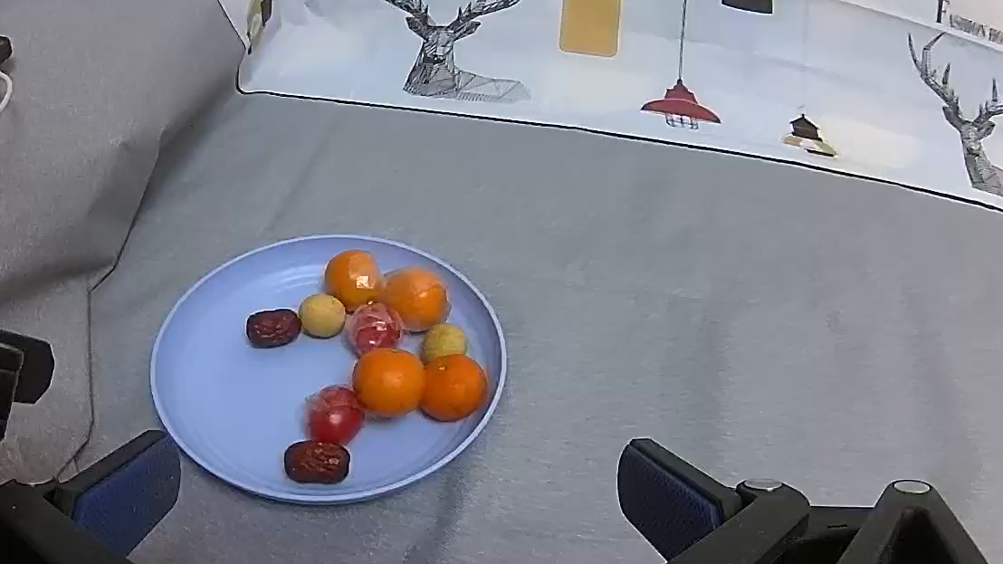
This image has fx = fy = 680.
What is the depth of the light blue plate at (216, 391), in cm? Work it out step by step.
Real size ≈ 19.8 cm
Edge pixels: (150, 373), (507, 367)
Apparent size = √((507 - 150)² + (373 - 367)²) = 357 px
Distance = focal length × real size / apparent size = 680 × 19.8 / 357 = 37.7 cm
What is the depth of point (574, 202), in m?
0.52
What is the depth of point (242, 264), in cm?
43.1
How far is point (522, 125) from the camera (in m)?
0.60
